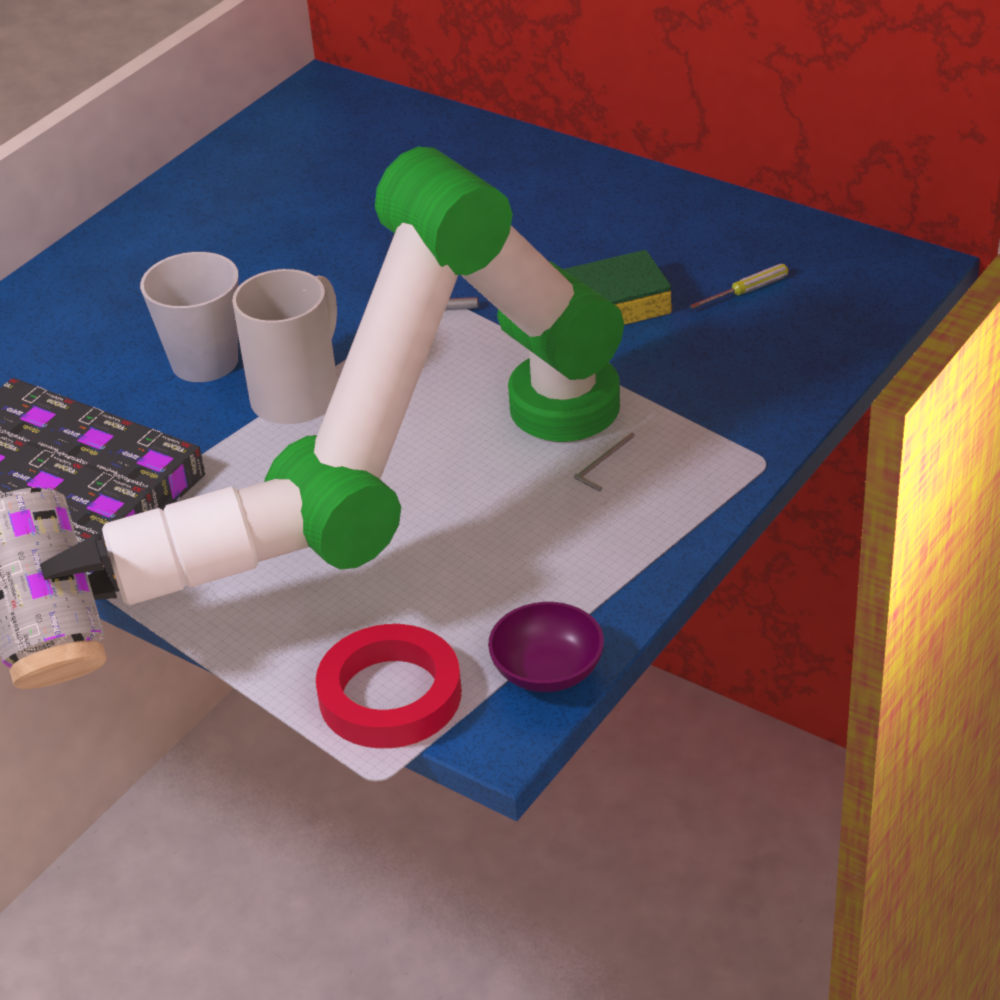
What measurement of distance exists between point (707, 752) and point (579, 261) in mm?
785

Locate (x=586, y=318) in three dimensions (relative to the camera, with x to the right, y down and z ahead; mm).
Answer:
(75, -156, 1793)

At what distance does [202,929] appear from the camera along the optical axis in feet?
8.028

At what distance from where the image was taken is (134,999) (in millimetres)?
2377

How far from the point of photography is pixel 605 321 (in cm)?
181.1

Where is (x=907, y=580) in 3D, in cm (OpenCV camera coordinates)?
(23.5, 4.7, 120.2)

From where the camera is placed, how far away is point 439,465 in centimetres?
185.3

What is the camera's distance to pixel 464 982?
2.368 metres

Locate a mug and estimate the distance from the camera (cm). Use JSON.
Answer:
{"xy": [287, 347], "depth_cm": 185.5}

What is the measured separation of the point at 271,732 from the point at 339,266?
0.798 metres

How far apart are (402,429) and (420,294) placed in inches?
10.56

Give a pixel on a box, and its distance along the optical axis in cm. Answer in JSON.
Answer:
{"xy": [90, 458], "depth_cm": 183.6}

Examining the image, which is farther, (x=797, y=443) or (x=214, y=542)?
(x=797, y=443)

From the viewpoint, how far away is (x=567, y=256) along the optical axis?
209.4cm

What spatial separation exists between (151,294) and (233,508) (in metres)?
0.407

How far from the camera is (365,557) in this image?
165.3 centimetres

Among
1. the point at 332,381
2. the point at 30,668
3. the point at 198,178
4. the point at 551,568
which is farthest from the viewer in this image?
the point at 198,178

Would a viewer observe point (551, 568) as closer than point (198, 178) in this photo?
Yes

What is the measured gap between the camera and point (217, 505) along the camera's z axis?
1.619 metres
